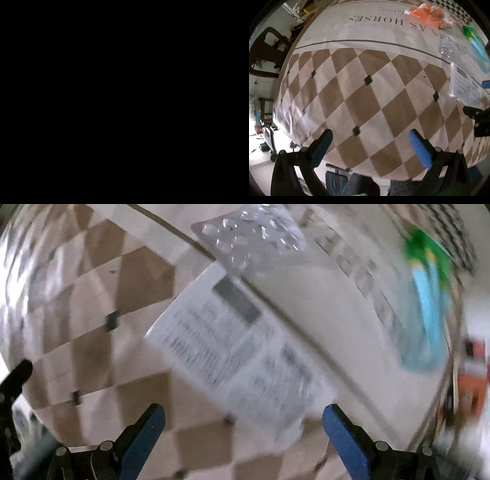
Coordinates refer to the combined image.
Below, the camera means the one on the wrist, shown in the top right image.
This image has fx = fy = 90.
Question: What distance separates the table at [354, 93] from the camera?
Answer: About 8.0 in.

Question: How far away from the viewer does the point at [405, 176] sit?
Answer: About 6.3 in.

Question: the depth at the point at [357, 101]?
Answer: About 7.9 in.

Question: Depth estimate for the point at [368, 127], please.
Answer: About 7.5 in.

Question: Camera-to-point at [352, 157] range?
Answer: About 7.4 in.

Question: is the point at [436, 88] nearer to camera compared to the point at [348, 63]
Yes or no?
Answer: Yes.

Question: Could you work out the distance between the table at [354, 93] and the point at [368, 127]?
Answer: About 3.2 in.

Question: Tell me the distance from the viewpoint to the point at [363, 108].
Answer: About 7.8 in.

